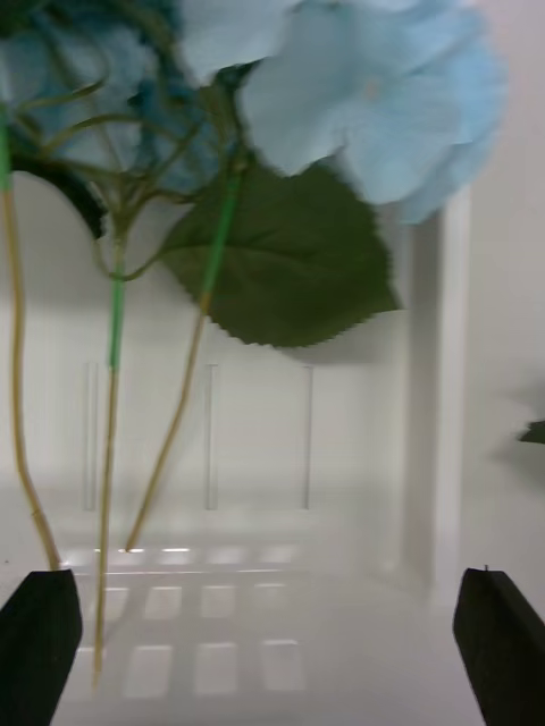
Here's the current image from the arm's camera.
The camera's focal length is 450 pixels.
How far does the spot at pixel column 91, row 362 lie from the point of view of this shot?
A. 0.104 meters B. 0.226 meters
B
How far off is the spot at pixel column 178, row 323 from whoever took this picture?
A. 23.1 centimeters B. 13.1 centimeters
A
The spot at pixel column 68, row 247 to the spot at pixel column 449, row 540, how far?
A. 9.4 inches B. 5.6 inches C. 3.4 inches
A
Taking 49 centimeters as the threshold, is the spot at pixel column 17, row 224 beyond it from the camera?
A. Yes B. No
B
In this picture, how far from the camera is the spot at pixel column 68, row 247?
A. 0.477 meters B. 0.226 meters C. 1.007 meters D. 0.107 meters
B
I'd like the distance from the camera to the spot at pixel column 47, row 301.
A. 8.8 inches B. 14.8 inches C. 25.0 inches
A
